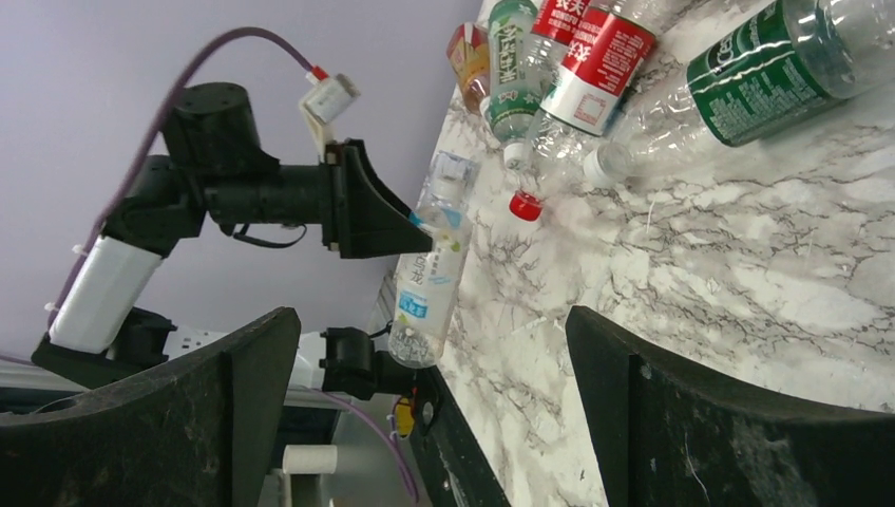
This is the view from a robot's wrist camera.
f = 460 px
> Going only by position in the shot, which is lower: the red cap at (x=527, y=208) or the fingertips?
The fingertips
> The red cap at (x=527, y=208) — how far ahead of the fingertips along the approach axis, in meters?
0.243 meters
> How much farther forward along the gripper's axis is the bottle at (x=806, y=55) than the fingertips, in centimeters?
13.5 centimeters
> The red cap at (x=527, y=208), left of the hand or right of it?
Right
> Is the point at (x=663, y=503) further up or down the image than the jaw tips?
Down
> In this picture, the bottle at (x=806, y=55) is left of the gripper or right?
Right
